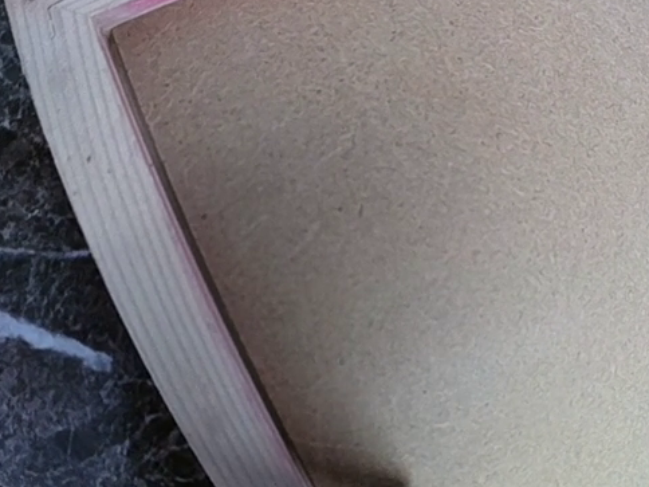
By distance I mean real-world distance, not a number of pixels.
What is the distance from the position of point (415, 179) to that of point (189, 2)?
2.17 inches

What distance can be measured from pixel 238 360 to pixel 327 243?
2.7 cm

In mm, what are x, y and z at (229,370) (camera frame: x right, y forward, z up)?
(-17, 78, -22)

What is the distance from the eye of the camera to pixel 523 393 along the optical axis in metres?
0.10

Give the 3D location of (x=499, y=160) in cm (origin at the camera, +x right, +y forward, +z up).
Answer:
(3.6, 9.0, 1.8)

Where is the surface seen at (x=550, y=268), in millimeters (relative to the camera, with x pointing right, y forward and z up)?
(51, 95, -5)

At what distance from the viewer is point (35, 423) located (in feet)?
0.27

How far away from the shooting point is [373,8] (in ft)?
0.27

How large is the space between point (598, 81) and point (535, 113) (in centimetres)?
2.3

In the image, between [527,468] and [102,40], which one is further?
[527,468]

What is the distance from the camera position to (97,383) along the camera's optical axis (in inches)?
3.40

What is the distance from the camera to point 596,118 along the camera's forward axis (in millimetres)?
94

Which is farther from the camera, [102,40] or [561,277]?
[561,277]

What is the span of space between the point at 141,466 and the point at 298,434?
3.8 centimetres

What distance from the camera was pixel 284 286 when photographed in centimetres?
8.5

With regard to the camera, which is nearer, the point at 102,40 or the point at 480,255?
the point at 102,40

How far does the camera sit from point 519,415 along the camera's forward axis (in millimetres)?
97

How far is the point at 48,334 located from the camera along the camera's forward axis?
8.3cm

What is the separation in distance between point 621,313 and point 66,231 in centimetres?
13.1

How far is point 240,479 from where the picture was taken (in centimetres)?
7.9

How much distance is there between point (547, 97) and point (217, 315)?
8.3 cm
